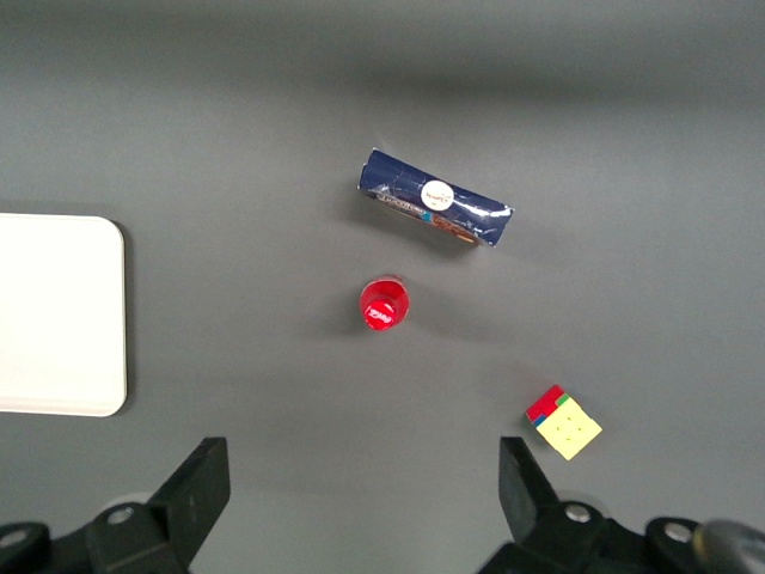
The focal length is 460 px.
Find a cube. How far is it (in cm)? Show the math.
Position in the image: (556, 415)
Edge pixels: (540, 399), (584, 445)
Span in the image = sqrt((584 - 540)**2 + (445 - 399)**2) = 64 px
Actual span ~ 7.4 cm
Distance from the camera = focal length * actual span / span in the image = 460 * 7.4 / 64 = 53.2 cm
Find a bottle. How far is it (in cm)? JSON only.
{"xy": [384, 301], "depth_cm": 41.5}
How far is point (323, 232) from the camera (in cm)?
58.7
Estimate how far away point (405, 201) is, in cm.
46.5
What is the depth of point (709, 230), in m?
0.57
